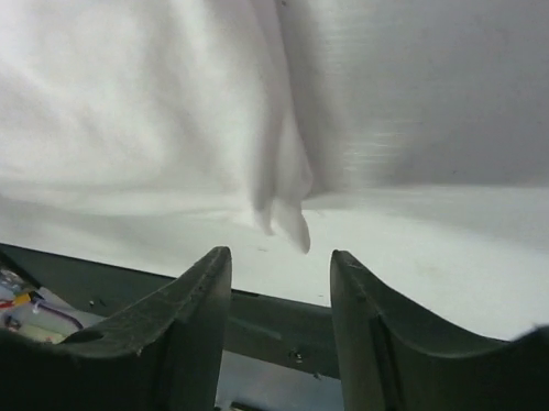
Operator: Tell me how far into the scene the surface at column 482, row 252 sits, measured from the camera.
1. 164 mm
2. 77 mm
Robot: 1. 164 mm
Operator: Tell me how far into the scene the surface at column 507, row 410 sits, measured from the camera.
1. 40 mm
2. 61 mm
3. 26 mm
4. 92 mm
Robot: 1. 40 mm
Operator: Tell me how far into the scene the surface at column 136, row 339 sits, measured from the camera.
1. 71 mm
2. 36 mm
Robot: 1. 71 mm
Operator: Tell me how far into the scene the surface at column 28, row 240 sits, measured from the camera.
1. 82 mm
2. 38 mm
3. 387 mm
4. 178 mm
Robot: 3. 387 mm
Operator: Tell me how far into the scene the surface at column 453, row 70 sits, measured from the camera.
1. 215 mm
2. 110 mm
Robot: 2. 110 mm
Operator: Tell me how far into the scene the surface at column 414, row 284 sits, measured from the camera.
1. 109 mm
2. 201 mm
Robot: 2. 201 mm
